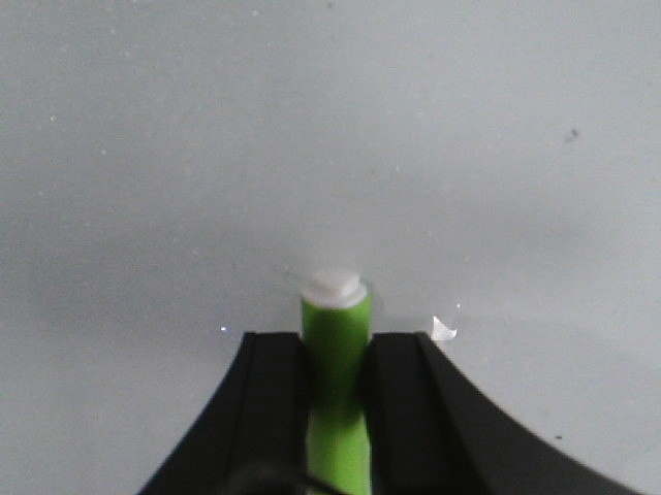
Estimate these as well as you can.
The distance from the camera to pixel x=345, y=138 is 117 mm.
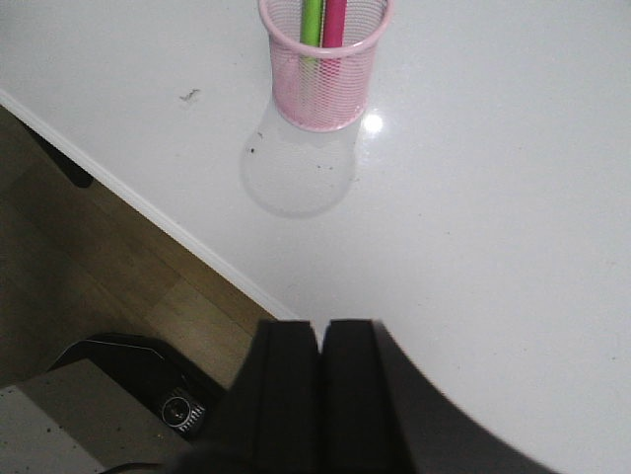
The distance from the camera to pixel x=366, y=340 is 105 mm.
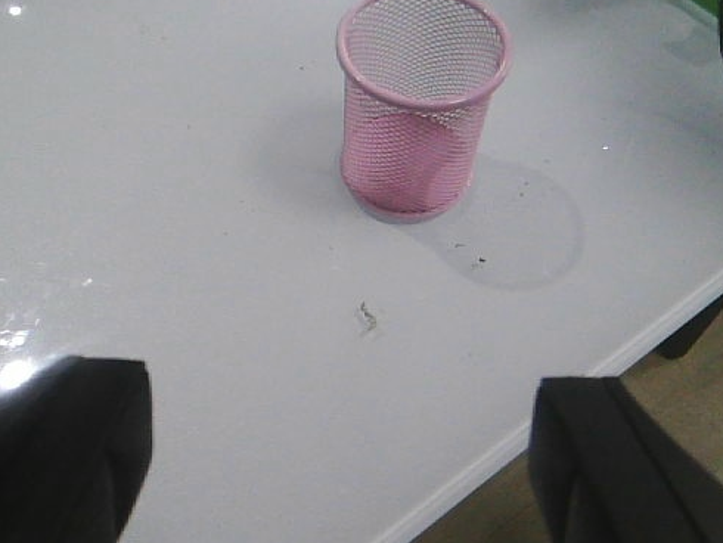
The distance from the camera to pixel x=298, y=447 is 357 mm.
